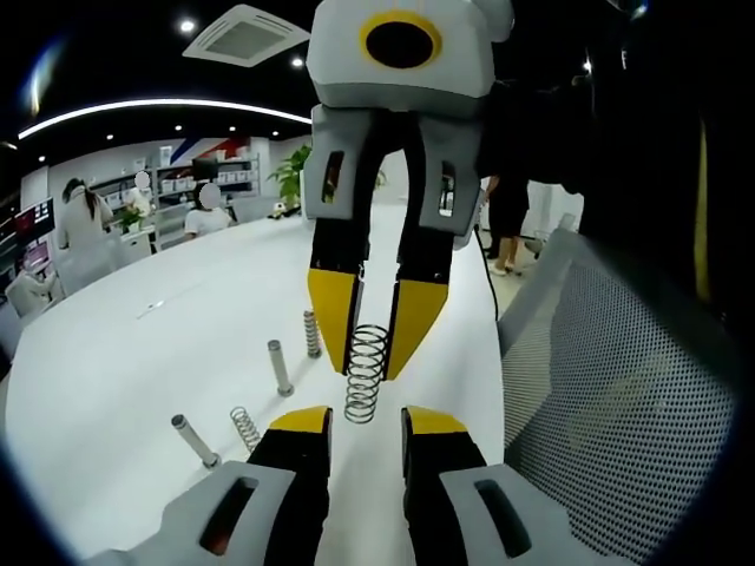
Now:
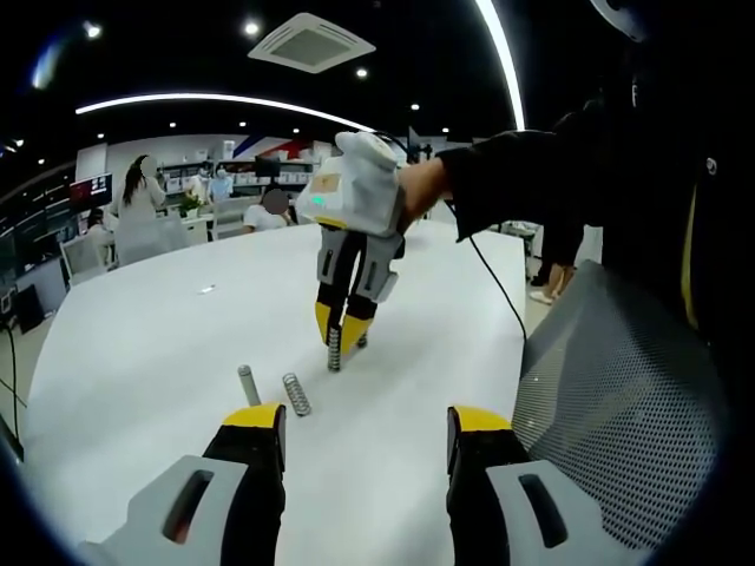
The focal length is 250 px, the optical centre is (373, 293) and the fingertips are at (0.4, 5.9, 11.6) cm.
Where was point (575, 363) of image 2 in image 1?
[563, 344]
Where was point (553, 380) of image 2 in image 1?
[540, 364]
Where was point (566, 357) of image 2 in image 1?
[552, 338]
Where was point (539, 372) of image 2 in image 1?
[520, 355]
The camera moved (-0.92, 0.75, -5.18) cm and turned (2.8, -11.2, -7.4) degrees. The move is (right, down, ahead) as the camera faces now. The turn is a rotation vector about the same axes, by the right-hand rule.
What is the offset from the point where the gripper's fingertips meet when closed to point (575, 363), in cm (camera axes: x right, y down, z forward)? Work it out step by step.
Same point in image 1: (563, 344)
Lens distortion: too large to triangulate
Depth ≈ 19.6 cm
Right of the camera ≈ 21.7 cm
Down from the camera ≈ 7.6 cm
From the fingertips = (right, down, depth) - fingertips = (21.7, 7.6, 19.6) - (0.4, 5.9, 11.6) = (21.3, 1.7, 8.0) cm
Between the fingers? no
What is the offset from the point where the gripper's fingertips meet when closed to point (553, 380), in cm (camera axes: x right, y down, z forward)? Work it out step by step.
Same point in image 1: (540, 364)
Lens distortion: too large to triangulate
Depth ≈ 21.7 cm
Right of the camera ≈ 20.5 cm
Down from the camera ≈ 9.9 cm
From the fingertips = (right, down, depth) - fingertips = (20.5, 9.9, 21.7) - (0.4, 5.9, 11.6) = (20.1, 4.0, 10.1) cm
Between the fingers? no
